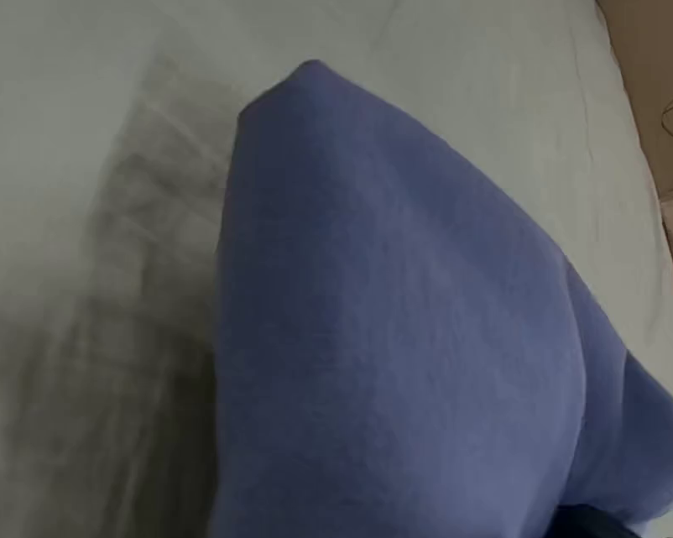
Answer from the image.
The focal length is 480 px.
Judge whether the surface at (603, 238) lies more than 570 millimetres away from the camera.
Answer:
No
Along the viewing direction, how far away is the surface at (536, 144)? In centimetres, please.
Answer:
25.4 centimetres
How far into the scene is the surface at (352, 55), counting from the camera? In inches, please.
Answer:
5.9 inches
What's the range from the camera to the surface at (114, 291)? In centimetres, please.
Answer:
8.6 centimetres
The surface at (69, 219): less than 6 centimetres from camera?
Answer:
No
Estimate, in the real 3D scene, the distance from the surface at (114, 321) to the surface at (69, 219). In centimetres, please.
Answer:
2.1 centimetres
